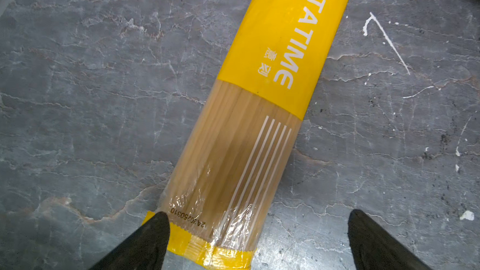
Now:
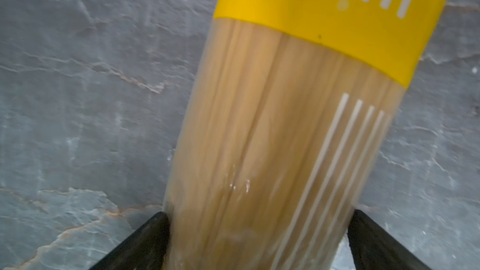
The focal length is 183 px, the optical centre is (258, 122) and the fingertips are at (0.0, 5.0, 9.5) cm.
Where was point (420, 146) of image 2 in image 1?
[347, 124]
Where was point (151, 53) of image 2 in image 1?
[202, 85]
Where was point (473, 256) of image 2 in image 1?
[396, 192]
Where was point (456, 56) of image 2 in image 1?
[354, 77]
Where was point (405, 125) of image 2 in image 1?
[336, 113]
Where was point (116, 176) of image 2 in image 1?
[179, 151]
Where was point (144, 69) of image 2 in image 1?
[198, 93]
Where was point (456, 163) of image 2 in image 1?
[369, 132]
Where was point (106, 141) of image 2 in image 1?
[175, 131]
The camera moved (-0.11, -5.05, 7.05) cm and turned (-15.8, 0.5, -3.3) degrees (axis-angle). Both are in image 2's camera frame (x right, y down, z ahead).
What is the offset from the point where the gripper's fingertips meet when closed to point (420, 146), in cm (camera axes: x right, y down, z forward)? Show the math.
Same point in image 1: (347, 124)
Lens distortion: small
With the camera's turn undone = (347, 124) rotated by (15.8, -0.5, 3.3) degrees = (349, 78)
Shift in x = 349 - 420 = -71 px
Pixels from centre = 349 - 258 = 91 px
Depth = (focal length × move right - pixels from centre × move ahead) / shift = (183 × (-0.11) - 91 × 7.05) / (-71) = (-20.13 - 641.55) / (-71) = -661.68 / (-71) = 9.3 cm
Right of the camera = (x - centre x) × depth / focal length = (420 - 258) × 9.3 / 183 = 8.2 cm
Down from the camera = (y - centre y) × depth / focal length = (146 - 122) × 9.3 / 183 = 1.2 cm
From the fingertips = (right, down, depth) - fingertips = (8.2, 1.2, 9.3) - (0.0, 5.0, 9.5) = (8.2, -3.8, -0.2) cm
Is that point where the fingertips would close? no
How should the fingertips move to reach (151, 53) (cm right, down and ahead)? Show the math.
Same point in image 1: (202, 85)
Lens distortion: small
With the camera's turn undone = (202, 85) rotated by (15.8, -0.5, 3.3) degrees = (198, 24)
Shift in x = 198 - 151 = 47 px
Pixels from centre = 198 - 258 = -60 px
Depth = (focal length × move right - pixels from centre × move ahead) / shift = (183 × (-0.11) - (-60) × 7.05) / 47 = (-20.13 - (-423)) / 47 = 402.87 / 47 = 8.6 cm
Right of the camera ≈ -5.1 cm
Down from the camera ≈ -3.0 cm
From the fingertips = (right, down, depth) - fingertips = (-5.1, -3.0, 8.6) - (0.0, 5.0, 9.5) = (-5.1, -8.0, -0.9) cm
Is that point where the fingertips would close? no
